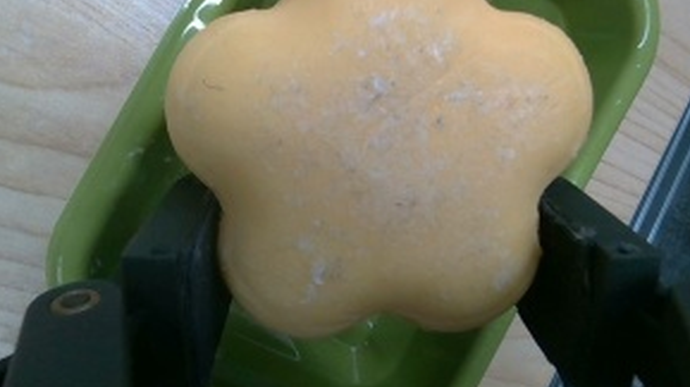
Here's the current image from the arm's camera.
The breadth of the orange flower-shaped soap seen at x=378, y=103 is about 0.060m.
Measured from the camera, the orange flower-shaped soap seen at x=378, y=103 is 0.068m away.
